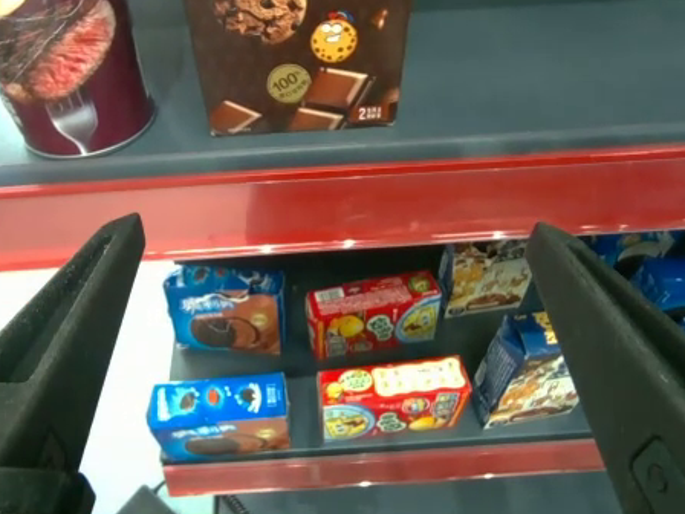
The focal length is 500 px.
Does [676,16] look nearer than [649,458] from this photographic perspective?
No

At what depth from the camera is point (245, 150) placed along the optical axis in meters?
0.221

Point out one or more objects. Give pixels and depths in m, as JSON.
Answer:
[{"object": "brown box", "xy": [295, 52], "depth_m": 0.202}, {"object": "maroon can", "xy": [57, 60], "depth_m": 0.189}]

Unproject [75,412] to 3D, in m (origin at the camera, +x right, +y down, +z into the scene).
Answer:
(-0.048, 0.028, 0.085)

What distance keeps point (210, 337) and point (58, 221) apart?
0.375 meters

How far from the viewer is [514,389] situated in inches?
19.06

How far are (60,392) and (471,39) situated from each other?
28.5 centimetres

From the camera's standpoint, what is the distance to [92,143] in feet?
0.704

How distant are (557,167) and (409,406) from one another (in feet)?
1.038

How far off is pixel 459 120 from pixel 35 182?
0.194 metres

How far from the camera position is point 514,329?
1.504 feet

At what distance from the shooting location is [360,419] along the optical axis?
1.615 feet

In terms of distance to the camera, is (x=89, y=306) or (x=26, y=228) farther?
(x=26, y=228)

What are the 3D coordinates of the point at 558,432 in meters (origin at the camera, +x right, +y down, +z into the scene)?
(0.222, 0.181, 0.534)

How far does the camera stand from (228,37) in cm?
19.4

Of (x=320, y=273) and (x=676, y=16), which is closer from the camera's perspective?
(x=676, y=16)

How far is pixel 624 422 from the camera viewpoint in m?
0.094

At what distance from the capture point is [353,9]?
0.193 m
